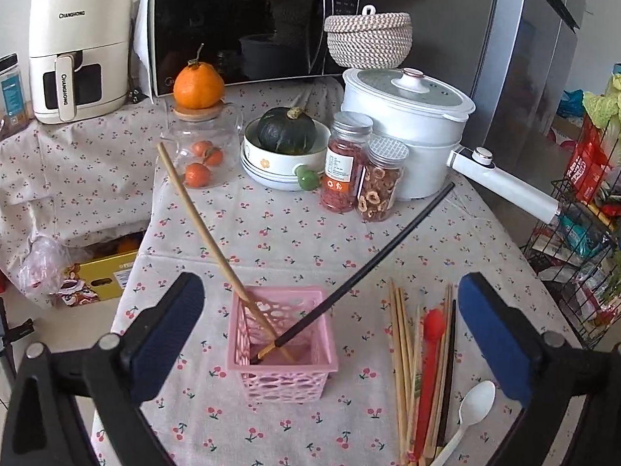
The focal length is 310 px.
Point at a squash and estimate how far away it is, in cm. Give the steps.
Pixel: (286, 131)
Edges: (256, 131), (316, 131)
Size in the image = 316 − 256 = 60 px
Real size ≈ 9.8 cm
Distance = focal length × real size / size in the image = 310 × 9.8 / 60 = 50.6 cm
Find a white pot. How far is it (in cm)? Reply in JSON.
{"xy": [411, 106], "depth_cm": 40.9}
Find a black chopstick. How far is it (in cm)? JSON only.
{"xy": [322, 308], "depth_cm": 22.2}
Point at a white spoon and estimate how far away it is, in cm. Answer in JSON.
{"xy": [480, 398], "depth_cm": 23.9}
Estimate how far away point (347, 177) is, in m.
0.440
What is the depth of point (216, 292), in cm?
32.4
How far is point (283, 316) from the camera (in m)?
0.253
